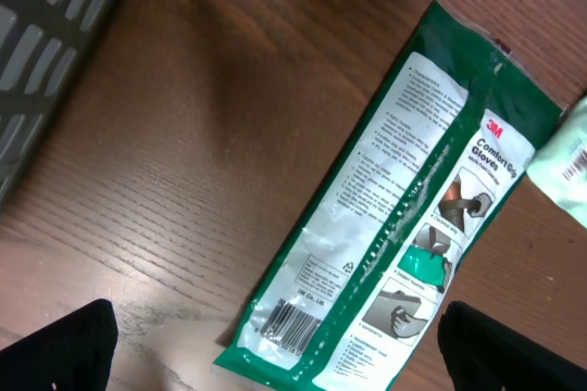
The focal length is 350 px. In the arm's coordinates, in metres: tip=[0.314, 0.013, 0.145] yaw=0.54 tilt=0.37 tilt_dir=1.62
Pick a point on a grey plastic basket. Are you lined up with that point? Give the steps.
Grey plastic basket: at (5, 45)
Going straight down, the gripper lands at: (234, 214)
Error right in the image ≈ -0.080 m
Error up in the image ≈ 0.078 m
Image right, in the arm's axes = (cos(yaw), sin(yaw)) = (cos(0.54), sin(0.54)) = (0.858, 0.514)
Image up, in the arm's axes = (-sin(yaw), cos(yaw)) = (-0.514, 0.858)
Move = error right * image right + error up * image up = -0.080 * (0.858, 0.514) + 0.078 * (-0.514, 0.858) = (-0.109, 0.026) m
New position = tip + move = (0.314, 0.013) + (-0.109, 0.026) = (0.205, 0.039) m
Distance to move = sqrt((-0.109)^2 + 0.026^2) = 0.112 m
Lined up (within 0.02 m)? 0.112 >= 0.02, so no
